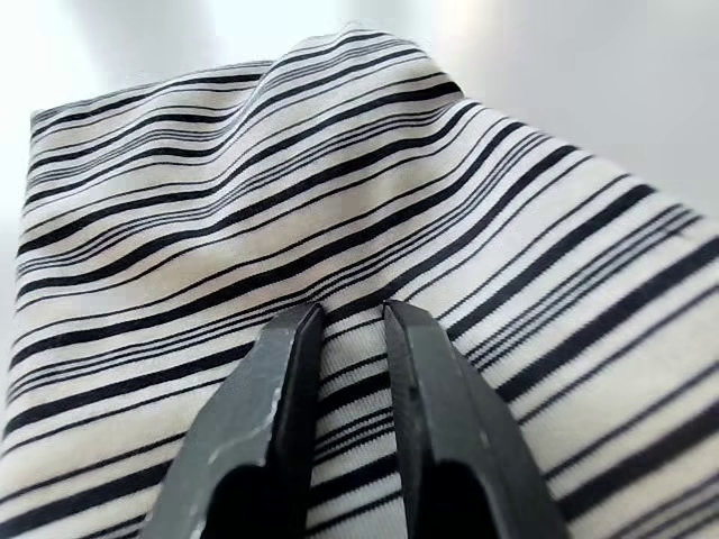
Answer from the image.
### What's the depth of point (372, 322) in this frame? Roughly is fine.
Approx. 10cm.

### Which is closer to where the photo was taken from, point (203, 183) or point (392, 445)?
Point (392, 445).

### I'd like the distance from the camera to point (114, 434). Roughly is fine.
Approx. 8cm.

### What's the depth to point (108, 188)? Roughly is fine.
Approx. 12cm.

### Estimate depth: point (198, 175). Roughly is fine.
Approx. 12cm.

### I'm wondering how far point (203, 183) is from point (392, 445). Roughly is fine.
Approx. 10cm.

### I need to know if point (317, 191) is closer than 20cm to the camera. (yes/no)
Yes.

